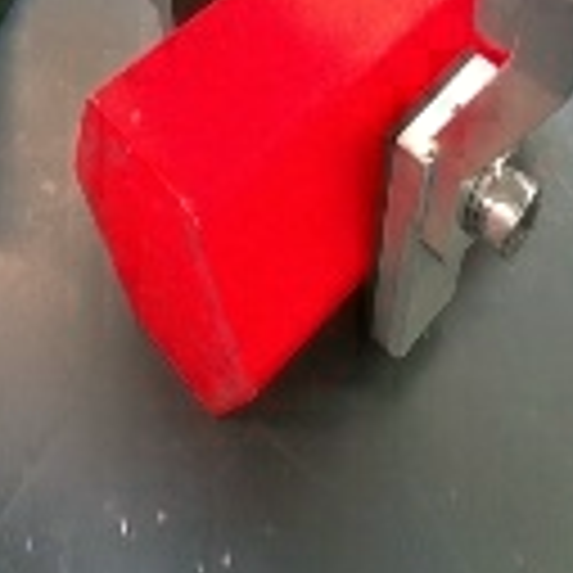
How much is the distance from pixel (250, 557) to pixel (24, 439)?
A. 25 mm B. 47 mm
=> B
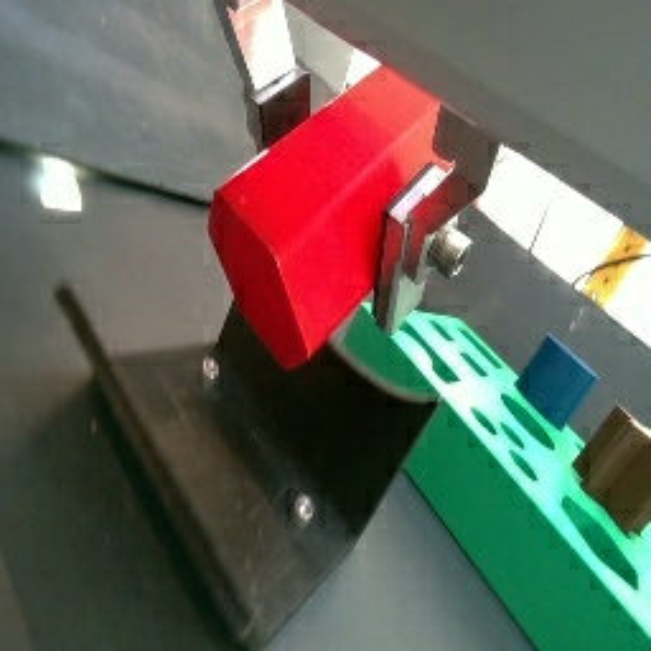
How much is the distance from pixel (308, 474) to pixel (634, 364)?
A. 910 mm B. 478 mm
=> B
